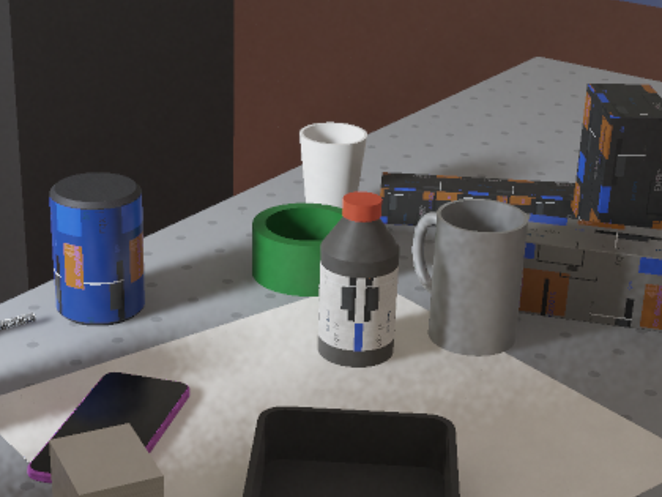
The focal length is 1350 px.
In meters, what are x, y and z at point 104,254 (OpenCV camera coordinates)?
(-0.181, 0.005, 1.080)

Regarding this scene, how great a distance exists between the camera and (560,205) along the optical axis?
130.7 centimetres

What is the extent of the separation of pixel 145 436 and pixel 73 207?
218mm

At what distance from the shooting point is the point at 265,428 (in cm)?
90.8

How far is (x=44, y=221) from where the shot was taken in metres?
2.210

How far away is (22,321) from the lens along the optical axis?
1.099 meters

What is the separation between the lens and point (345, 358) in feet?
3.468

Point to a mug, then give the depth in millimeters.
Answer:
(473,275), 1055 millimeters

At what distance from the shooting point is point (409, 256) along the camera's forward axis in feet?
4.129

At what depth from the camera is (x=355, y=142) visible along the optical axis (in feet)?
4.190

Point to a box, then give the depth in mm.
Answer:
(632, 276), 1120 mm

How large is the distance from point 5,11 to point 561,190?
105.4 centimetres

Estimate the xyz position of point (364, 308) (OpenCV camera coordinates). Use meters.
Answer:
(0.026, 0.046, 1.038)

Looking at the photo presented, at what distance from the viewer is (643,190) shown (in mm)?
1175

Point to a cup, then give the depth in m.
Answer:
[331, 161], 1.279 m
